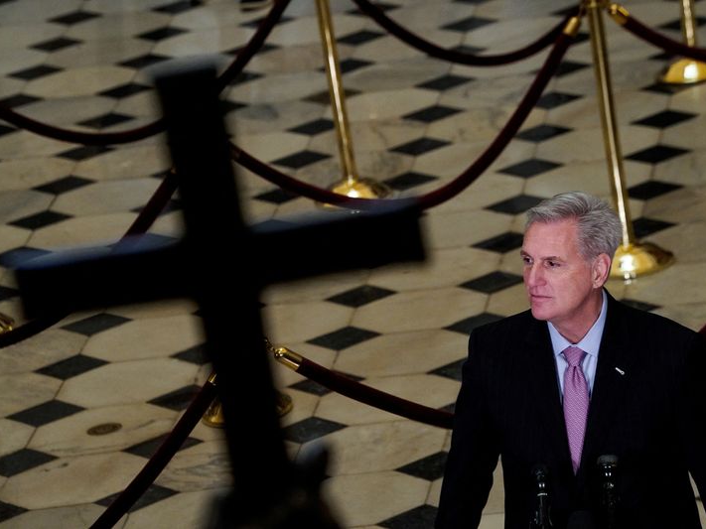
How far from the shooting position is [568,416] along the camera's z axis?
6546 mm

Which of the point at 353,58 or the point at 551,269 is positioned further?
the point at 353,58

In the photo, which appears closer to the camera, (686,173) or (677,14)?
(686,173)

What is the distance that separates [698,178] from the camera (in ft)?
52.1

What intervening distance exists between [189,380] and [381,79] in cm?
741

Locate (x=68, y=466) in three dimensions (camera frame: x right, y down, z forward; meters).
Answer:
(-1.08, 0.77, 11.85)

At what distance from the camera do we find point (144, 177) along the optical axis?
18.2 m

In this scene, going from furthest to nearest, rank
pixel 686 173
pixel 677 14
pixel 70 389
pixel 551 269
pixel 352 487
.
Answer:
pixel 677 14 → pixel 686 173 → pixel 70 389 → pixel 352 487 → pixel 551 269

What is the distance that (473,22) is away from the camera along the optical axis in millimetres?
21982

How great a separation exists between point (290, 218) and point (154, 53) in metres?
18.3

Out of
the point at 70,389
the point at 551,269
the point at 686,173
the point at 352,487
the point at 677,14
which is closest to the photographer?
the point at 551,269

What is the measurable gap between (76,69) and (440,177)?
6.00 meters

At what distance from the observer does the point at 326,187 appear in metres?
17.0

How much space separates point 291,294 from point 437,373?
82.6 inches

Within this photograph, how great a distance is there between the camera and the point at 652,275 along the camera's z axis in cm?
1394

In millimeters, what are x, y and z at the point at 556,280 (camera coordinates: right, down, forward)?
(421, 33, 6448)

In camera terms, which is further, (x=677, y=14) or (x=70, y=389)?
(x=677, y=14)

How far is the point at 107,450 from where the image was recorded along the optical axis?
1204cm

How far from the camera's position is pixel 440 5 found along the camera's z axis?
75.4ft

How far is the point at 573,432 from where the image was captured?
21.4 ft

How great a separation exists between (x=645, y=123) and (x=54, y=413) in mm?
5642

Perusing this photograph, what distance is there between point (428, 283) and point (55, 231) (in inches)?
117

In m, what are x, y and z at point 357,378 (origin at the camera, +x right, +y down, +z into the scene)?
(0.02, 0.47, 12.76)
